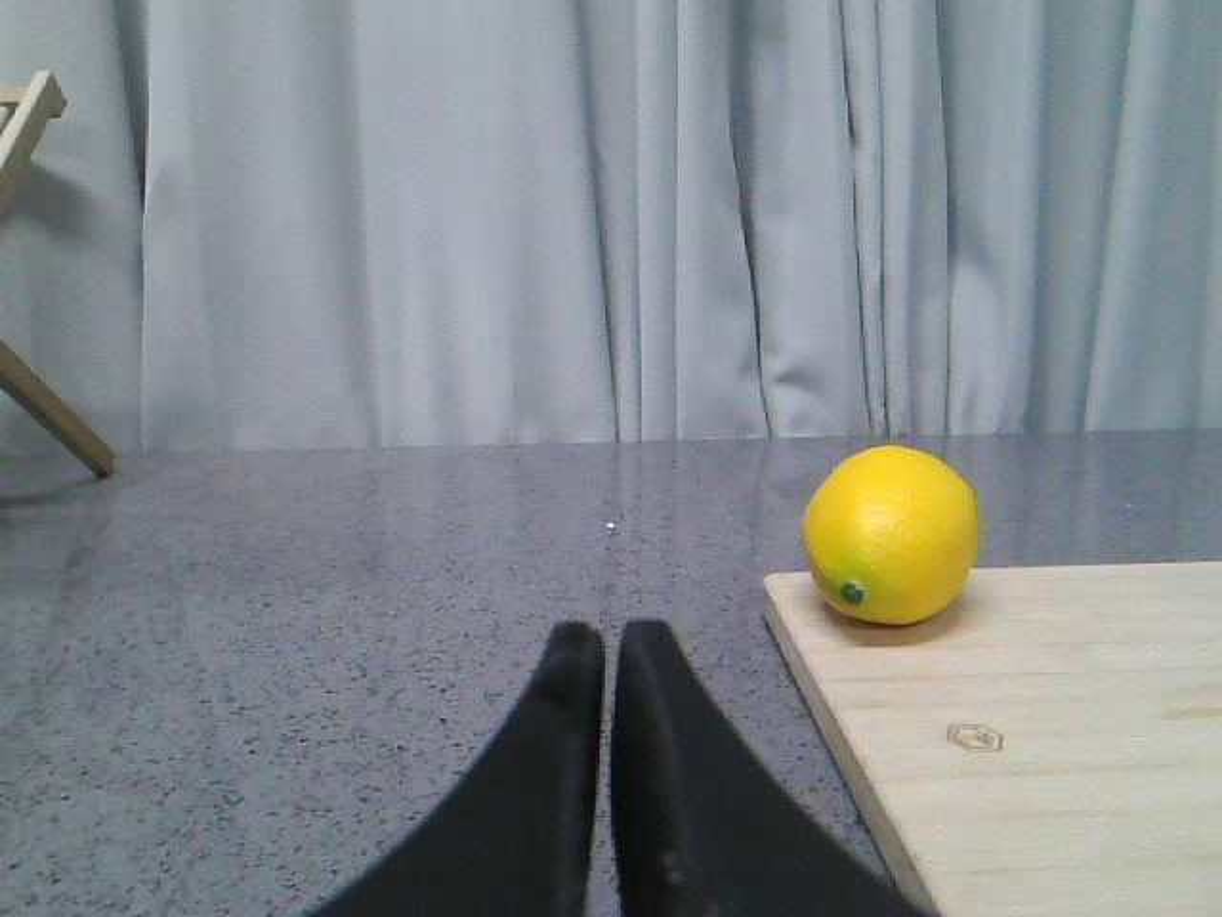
- the lemon aperture needed: 2.6 inches
- depth of the lemon: 13.8 inches
